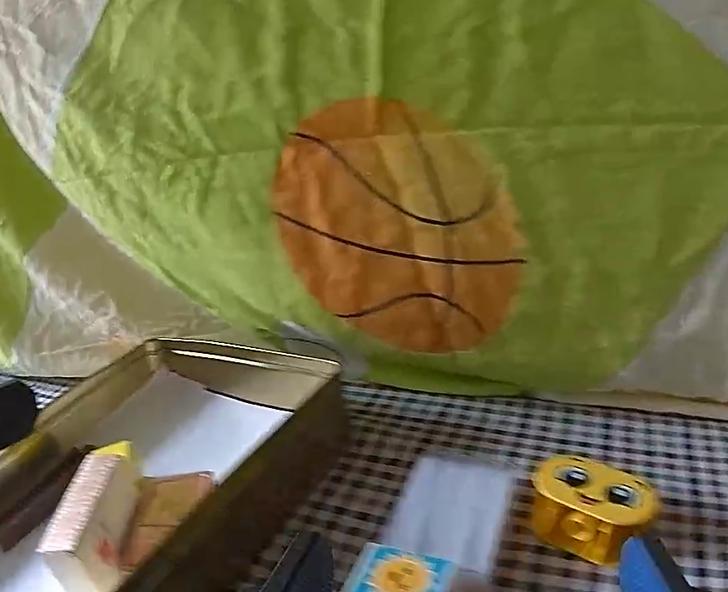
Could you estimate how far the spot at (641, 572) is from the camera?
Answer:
The estimated depth of the spot at (641, 572) from the camera is 8.4 cm.
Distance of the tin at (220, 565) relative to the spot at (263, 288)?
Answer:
The spot at (263, 288) and the tin at (220, 565) are 18.2 cm apart.
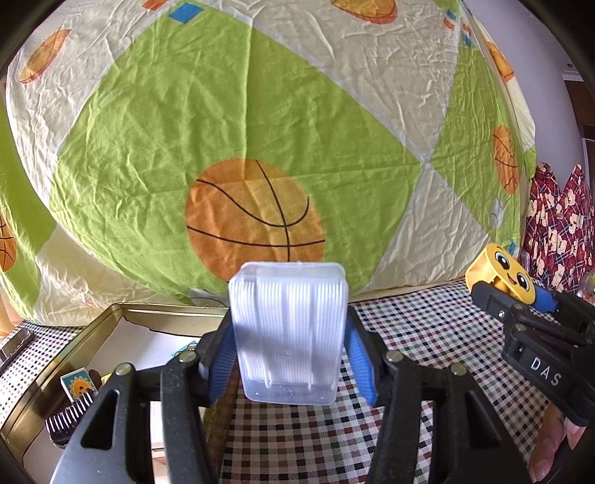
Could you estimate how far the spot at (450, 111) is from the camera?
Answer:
The estimated depth of the spot at (450, 111) from the camera is 24.5 cm.
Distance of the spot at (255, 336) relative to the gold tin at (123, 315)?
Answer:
The gold tin at (123, 315) and the spot at (255, 336) are 26.9 cm apart.
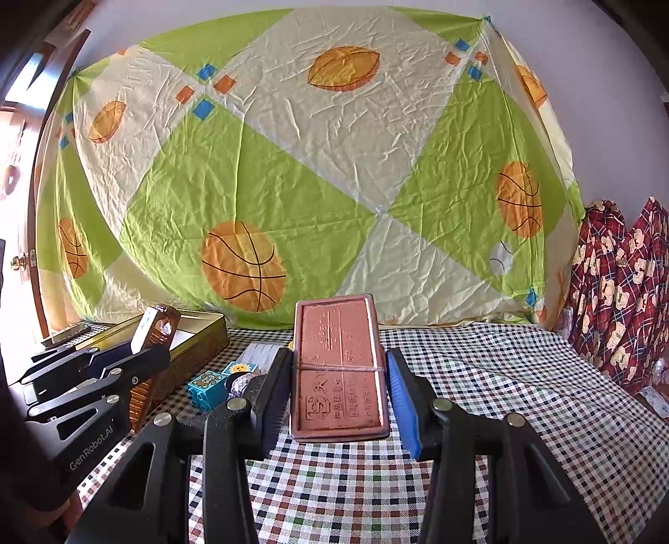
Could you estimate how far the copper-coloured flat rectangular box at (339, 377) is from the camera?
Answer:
The estimated depth of the copper-coloured flat rectangular box at (339, 377) from the camera is 10.7 cm.
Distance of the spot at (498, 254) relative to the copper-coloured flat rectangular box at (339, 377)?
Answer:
The copper-coloured flat rectangular box at (339, 377) and the spot at (498, 254) are 45.4 cm apart.
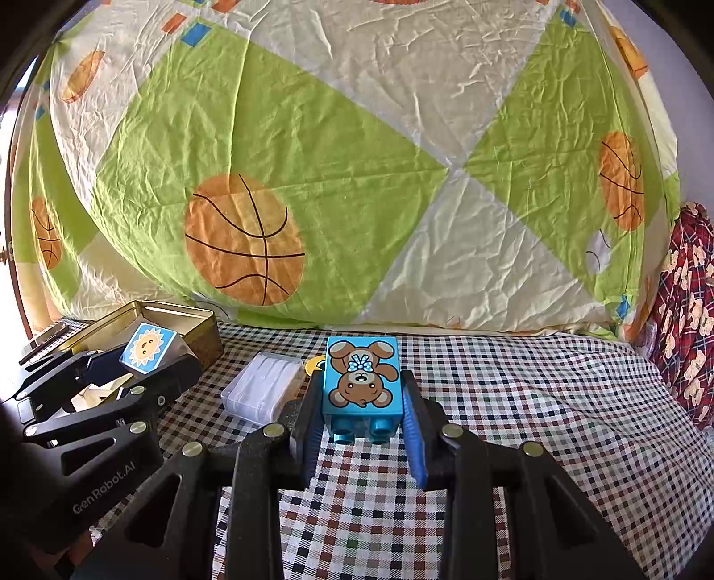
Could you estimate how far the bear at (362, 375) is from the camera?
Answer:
The estimated depth of the bear at (362, 375) from the camera is 10.7 cm.
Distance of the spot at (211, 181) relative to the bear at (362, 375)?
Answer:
The bear at (362, 375) and the spot at (211, 181) are 27.9 cm apart.
